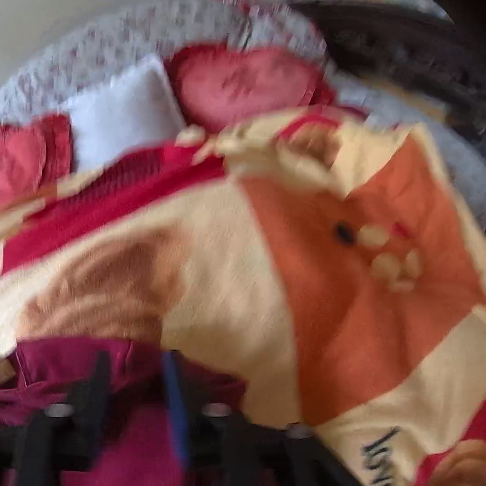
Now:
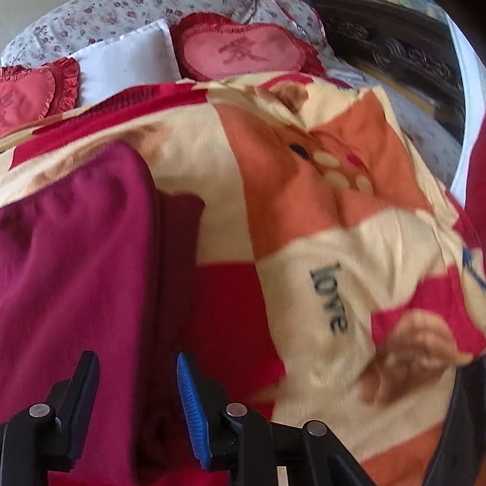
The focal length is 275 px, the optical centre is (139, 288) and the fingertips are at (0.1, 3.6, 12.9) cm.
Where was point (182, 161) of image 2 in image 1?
[211, 294]
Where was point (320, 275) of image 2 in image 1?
[375, 448]
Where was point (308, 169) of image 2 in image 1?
[367, 279]
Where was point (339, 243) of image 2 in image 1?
[400, 402]
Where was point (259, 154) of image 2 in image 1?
[308, 271]
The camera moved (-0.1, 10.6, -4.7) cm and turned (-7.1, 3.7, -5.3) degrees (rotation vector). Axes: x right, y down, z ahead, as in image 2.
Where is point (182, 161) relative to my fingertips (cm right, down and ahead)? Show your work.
Match in image 1: (211, 294)
Lens distortion: too large to triangulate
Estimated depth ≈ 24.1 cm
Right of the camera ≈ 4.1 cm
Down from the camera ≈ -12.1 cm
From the fingertips = (right, down, depth) - fingertips = (4.1, -12.1, 24.1) - (0.1, 3.6, 12.9) = (4.0, -15.7, 11.2) cm
Would closing now pinch that exact spot? no
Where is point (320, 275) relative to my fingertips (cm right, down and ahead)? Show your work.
Match in image 1: (375, 448)
Lens distortion: too large to triangulate
Estimated depth ≈ 16.7 cm
Right of the camera ≈ 13.0 cm
Down from the camera ≈ -0.9 cm
From the fingertips = (right, down, depth) - fingertips = (13.0, -0.9, 16.7) - (0.1, 3.6, 12.9) = (12.9, -4.5, 3.8) cm
Would closing now pinch that exact spot? no
